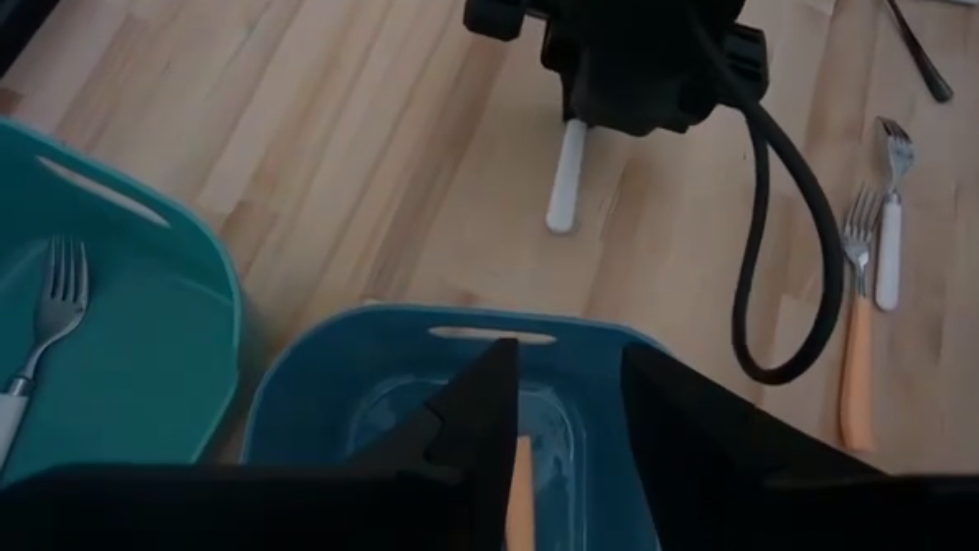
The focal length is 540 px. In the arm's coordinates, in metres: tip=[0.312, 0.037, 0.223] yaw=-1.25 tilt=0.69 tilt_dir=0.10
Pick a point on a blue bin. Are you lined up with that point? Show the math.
Blue bin: pixel (356, 373)
Going straight down, the gripper lands at: (480, 428)
Gap right in the picture ≈ -0.070 m
Gap up in the picture ≈ 0.025 m
Picture right, in the arm's axes = (cos(yaw), sin(yaw)) = (cos(-1.25), sin(-1.25)) = (0.315, -0.949)
Picture up, in the arm's axes = (-sin(yaw), cos(yaw)) = (0.949, 0.315)
Move = gap right × picture right + gap up × picture up = -0.070 × (0.315, -0.949) + 0.025 × (0.949, 0.315) = (0.002, 0.074) m
New position = tip + move = (0.312, 0.037) + (0.002, 0.074) = (0.314, 0.111) m
Length of the move = √(0.002² + 0.074²) = 0.074 m
Lined up (within 0.02 m)? 0.074 ≥ 0.02, so no
